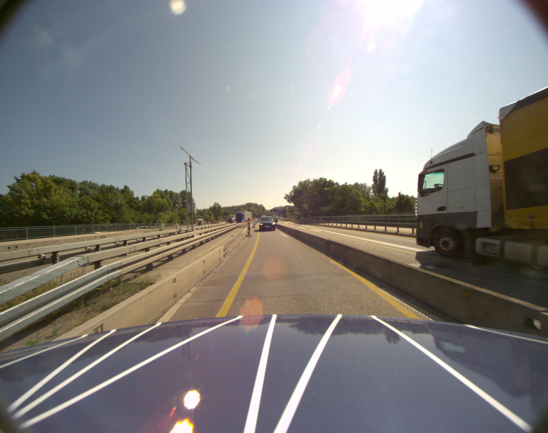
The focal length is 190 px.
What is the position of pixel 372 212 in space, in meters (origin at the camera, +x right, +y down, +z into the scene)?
(17.13, -1.14, 33.82)

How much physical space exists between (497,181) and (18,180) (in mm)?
51018

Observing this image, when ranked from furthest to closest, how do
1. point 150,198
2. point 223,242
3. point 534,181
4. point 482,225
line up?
point 150,198, point 223,242, point 482,225, point 534,181

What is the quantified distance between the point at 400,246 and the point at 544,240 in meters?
4.69

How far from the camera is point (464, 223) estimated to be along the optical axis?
18.0ft

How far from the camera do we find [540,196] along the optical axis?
394cm

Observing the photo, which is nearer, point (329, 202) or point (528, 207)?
point (528, 207)

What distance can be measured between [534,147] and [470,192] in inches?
55.9

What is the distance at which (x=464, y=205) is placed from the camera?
545cm

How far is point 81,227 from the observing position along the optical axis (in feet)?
91.4

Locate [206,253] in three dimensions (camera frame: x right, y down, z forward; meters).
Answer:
(-3.13, 1.60, 8.80)

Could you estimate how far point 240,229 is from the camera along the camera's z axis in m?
27.0

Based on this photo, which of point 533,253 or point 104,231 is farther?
point 104,231

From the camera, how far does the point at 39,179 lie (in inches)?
1191

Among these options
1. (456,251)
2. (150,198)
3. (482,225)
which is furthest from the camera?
(150,198)

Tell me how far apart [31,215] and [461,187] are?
4622 centimetres

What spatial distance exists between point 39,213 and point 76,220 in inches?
240

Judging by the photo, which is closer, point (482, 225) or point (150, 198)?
point (482, 225)

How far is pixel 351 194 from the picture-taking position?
3575cm

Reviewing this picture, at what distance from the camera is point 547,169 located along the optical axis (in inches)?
151

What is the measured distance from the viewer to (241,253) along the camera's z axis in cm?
891

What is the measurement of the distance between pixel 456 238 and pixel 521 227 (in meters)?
1.47

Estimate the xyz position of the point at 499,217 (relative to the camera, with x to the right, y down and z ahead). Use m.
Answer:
(5.47, -0.04, 4.68)
